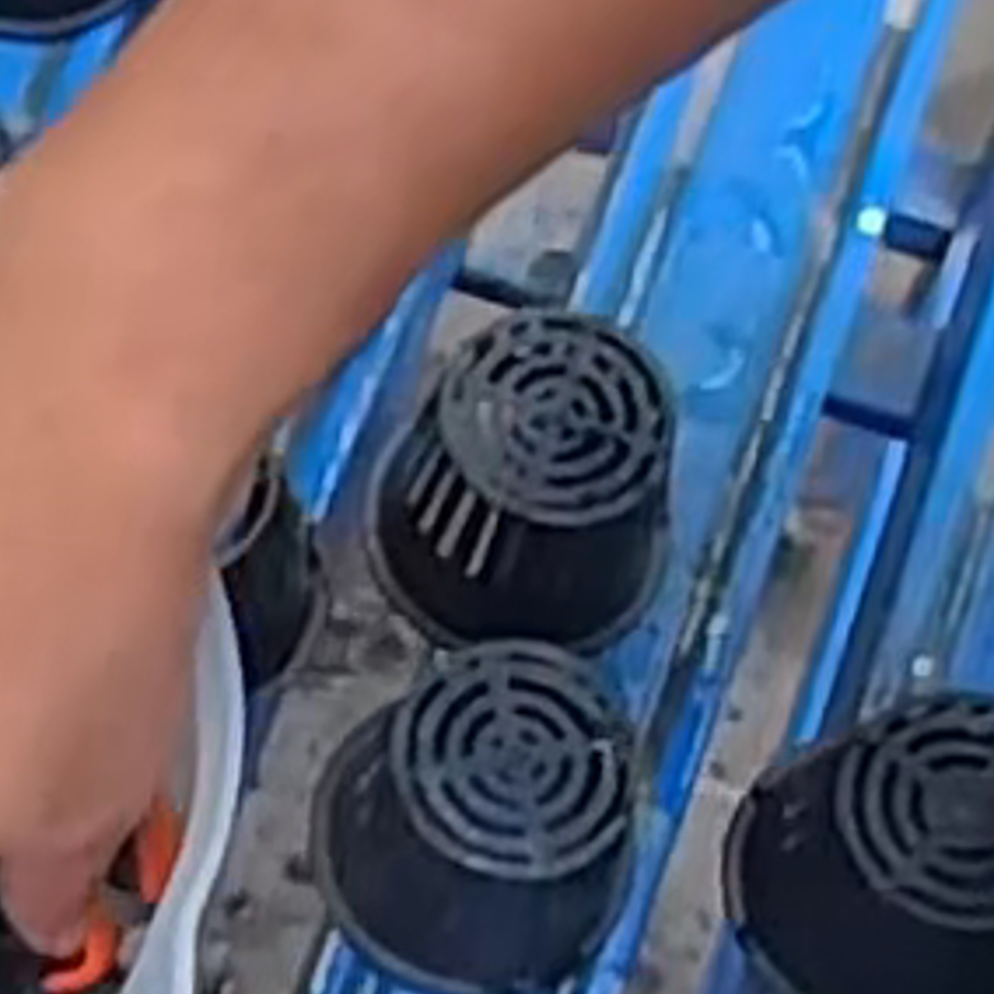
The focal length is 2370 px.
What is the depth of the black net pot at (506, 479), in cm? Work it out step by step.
Endpoints: (534, 306), (534, 644)
Actual size ≈ 8.4 cm
Size in the image = 644 - 306 = 338 px
Distance = focal length · actual size / size in the image = 2370 · 8.4 / 338 = 58.9 cm
